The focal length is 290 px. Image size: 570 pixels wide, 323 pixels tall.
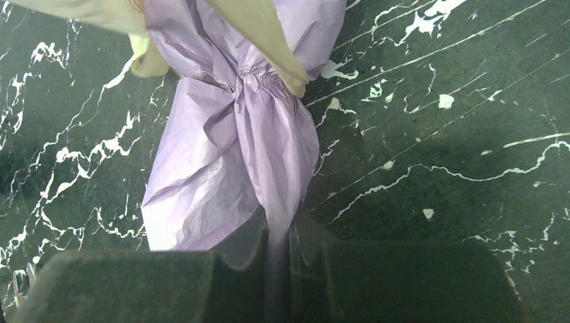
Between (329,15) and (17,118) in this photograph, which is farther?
(17,118)

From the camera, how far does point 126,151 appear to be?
21.8cm

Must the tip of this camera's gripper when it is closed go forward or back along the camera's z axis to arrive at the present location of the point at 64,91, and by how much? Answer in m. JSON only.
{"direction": "forward", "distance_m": 0.107}

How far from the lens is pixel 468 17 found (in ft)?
0.39

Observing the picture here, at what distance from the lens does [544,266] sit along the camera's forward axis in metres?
0.11

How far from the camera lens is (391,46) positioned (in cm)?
13.4

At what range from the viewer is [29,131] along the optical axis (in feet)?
0.93

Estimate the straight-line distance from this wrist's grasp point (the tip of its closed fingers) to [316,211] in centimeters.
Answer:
2.5

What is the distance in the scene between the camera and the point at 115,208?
8.80 inches

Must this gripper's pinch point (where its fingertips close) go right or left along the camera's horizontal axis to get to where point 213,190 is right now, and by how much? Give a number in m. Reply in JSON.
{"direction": "left", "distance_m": 0.024}

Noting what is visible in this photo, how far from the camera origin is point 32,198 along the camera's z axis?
0.922ft

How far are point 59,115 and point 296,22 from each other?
0.26m

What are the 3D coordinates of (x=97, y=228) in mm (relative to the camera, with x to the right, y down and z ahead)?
(-153, 52, 234)

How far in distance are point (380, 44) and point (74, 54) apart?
0.26m

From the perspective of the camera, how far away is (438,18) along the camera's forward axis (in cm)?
12.5

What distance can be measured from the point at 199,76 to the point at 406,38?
9.5 centimetres

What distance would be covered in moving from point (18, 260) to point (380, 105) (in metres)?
0.38

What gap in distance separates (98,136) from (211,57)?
6.34 inches

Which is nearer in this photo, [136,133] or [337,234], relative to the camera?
[337,234]

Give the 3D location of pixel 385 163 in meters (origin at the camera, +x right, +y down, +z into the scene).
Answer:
(0.046, 0.000, 0.135)

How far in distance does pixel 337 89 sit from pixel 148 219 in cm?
10.9

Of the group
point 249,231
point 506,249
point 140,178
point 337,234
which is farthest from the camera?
point 140,178

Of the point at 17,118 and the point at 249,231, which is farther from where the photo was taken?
the point at 17,118

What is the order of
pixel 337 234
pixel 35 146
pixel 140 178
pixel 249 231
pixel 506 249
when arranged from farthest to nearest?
pixel 35 146, pixel 140 178, pixel 337 234, pixel 506 249, pixel 249 231

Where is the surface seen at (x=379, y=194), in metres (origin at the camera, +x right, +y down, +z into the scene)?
(0.044, 0.014, 0.136)

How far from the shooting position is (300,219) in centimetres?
10.7

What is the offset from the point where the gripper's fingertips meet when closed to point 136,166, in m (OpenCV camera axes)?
(-0.101, -0.016, 0.063)
